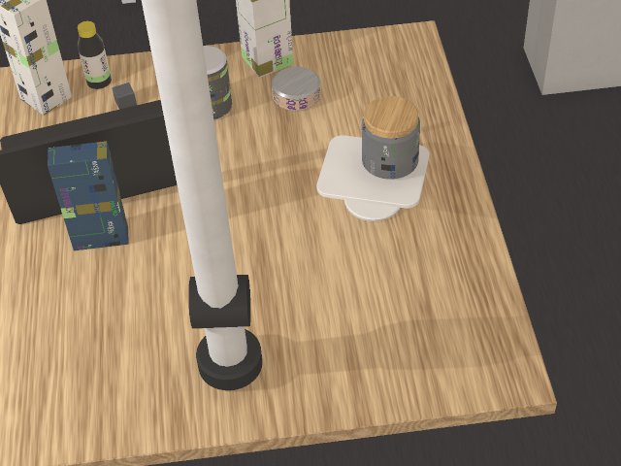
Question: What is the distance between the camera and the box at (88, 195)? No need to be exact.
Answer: Looks like 1.6 m.

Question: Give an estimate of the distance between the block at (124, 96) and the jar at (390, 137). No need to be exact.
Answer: It's about 0.5 m.

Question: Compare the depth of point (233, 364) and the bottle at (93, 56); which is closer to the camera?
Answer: Point (233, 364) is nearer.

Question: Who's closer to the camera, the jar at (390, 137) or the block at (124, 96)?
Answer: The jar is closer to the camera.

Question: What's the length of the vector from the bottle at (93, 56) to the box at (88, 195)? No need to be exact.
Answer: About 0.4 m apart.

